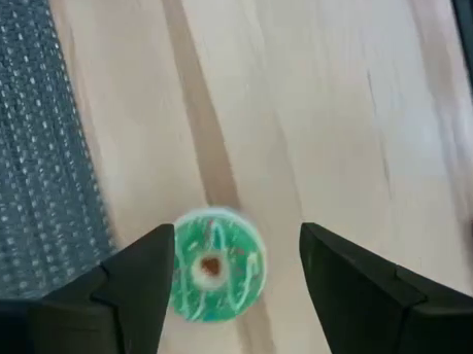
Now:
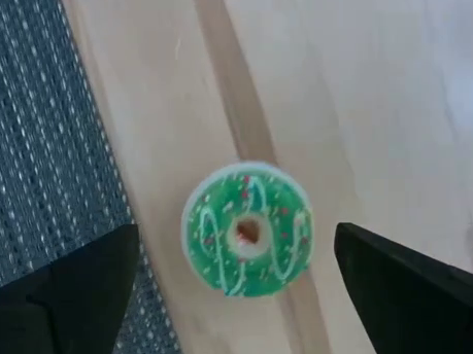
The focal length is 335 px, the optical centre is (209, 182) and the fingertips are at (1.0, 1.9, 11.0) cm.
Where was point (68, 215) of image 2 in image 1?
[58, 244]
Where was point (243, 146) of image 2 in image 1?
[210, 191]
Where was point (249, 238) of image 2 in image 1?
[211, 271]
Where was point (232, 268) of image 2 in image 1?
[194, 297]
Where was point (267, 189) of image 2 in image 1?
[226, 233]
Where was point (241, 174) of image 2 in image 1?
[205, 219]
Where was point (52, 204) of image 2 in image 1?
[44, 233]
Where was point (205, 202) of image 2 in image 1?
[175, 240]
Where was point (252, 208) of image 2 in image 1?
[214, 247]
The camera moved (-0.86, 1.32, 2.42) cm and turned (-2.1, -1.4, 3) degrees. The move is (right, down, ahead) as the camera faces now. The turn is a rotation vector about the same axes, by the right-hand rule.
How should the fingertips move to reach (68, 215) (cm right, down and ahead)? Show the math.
In image 1: (58, 244)
Lens distortion: small
Without the rotation = (58, 244) rotated by (2.1, 1.4, -3) degrees = (72, 238)
Parallax in y = 238 - 215 = 23 px
Pixels from centre = 238 - 182 = 56 px
Depth = (focal length * move down - pixels from centre * move ahead) / parallax = (335 * 1.32 - 56 * 2.42) / 23 = (442.2 - 135.52) / 23 = 306.68 / 23 = 13.3 cm
Right of the camera = (x - centre x) * depth / focal length = (68 - 209) * 13.3 / 335 = -5.6 cm
Down from the camera = (y - centre y) * depth / focal length = (215 - 182) * 13.3 / 335 = 1.3 cm
From the fingertips = (right, down, depth) - fingertips = (-5.6, 1.3, 13.3) - (1.0, 1.9, 11.0) = (-6.6, -0.6, 2.3) cm
Between the fingers? no
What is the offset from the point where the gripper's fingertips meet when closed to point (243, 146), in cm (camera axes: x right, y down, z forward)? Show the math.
In image 1: (210, 191)
Lens distortion: small
Without the rotation = (210, 191) rotated by (2.1, 1.4, -3) degrees = (218, 178)
Parallax in y = 178 - 146 = 32 px
Pixels from centre = 178 - 182 = -4 px
Depth = (focal length * move down - pixels from centre * move ahead) / parallax = (335 * 1.32 - (-4) * 2.42) / 32 = (442.2 - (-9.68)) / 32 = 451.88 / 32 = 14.1 cm
Right of the camera = (x - centre x) * depth / focal length = (243 - 209) * 14.1 / 335 = 1.4 cm
Down from the camera = (y - centre y) * depth / focal length = (146 - 182) * 14.1 / 335 = -1.5 cm
From the fingertips = (right, down, depth) - fingertips = (1.4, -1.5, 14.1) - (1.0, 1.9, 11.0) = (0.4, -3.4, 3.1) cm
Between the fingers? no
